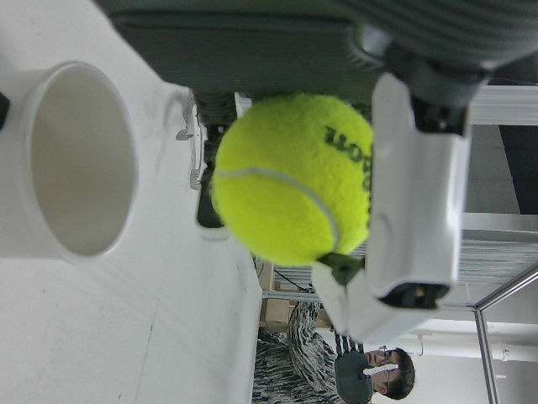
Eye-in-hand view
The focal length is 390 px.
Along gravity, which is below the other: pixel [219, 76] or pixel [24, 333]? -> pixel [24, 333]
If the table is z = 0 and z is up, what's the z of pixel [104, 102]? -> 0.08 metres
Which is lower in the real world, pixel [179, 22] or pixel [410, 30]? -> pixel [179, 22]
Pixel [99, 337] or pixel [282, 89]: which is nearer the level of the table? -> pixel [99, 337]
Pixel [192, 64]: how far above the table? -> 0.16 metres
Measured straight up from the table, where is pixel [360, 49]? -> 0.20 metres
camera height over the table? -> 0.19 metres
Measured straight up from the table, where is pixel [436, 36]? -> 0.21 metres
